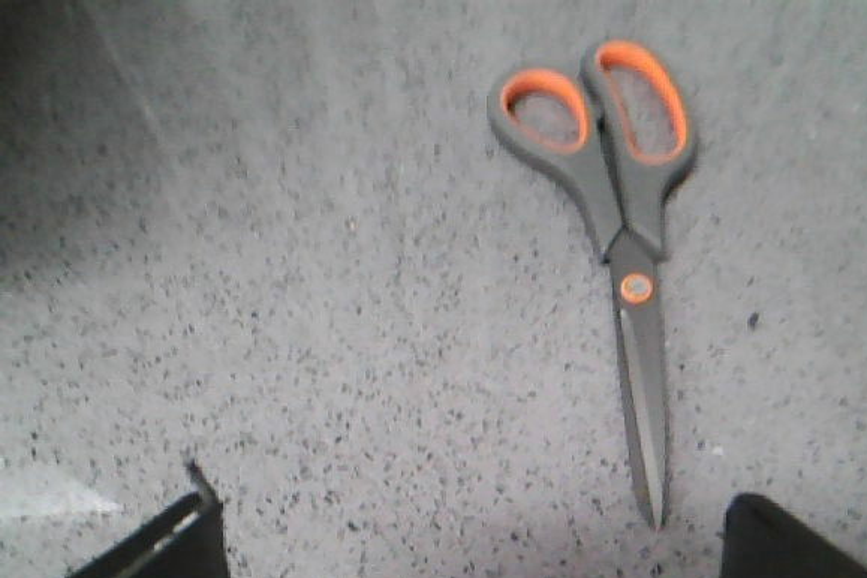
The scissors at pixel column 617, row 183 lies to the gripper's right.
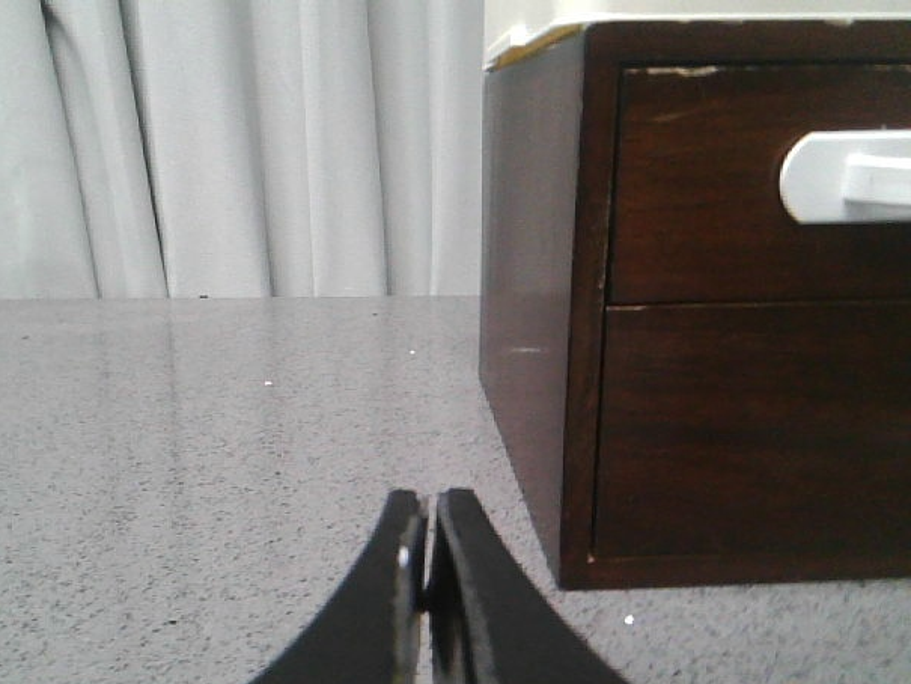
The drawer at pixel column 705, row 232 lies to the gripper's right.
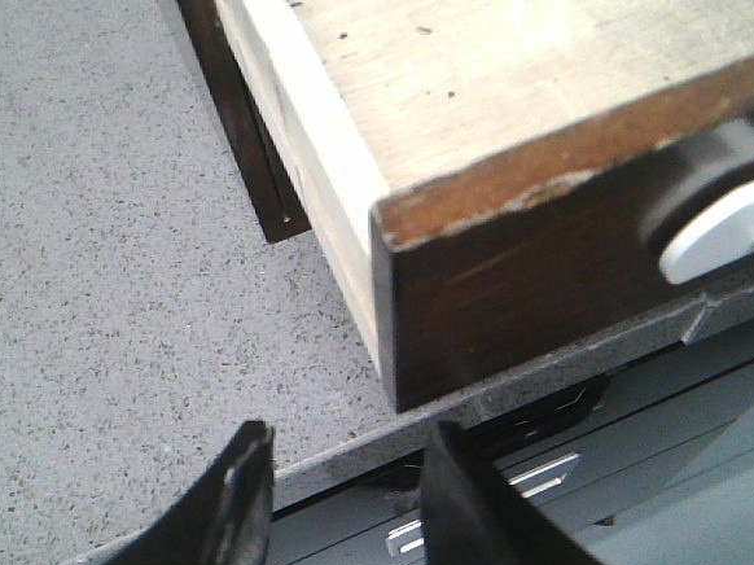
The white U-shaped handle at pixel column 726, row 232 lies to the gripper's right.
